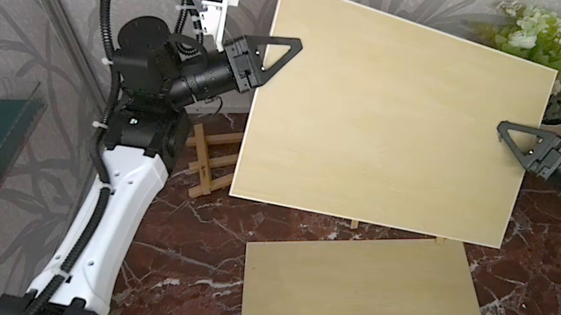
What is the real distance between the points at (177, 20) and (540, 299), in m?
0.82
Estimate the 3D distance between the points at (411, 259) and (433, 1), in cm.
55.7
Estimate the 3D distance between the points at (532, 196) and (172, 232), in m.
0.79
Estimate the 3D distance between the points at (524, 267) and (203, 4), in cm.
79.1
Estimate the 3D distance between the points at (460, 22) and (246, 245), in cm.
68.5
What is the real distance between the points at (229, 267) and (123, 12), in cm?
60.2
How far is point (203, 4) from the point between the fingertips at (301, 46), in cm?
13.5
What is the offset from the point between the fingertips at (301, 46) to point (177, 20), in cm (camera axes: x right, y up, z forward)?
-15.4, 2.3, -4.0
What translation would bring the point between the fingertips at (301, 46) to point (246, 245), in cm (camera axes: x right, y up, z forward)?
-12.1, -33.4, 34.9
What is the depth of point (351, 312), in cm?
90.7
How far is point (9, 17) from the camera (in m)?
0.89
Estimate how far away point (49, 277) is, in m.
0.44
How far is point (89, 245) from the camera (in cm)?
46.0
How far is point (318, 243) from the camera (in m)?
0.99
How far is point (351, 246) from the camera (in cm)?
99.3
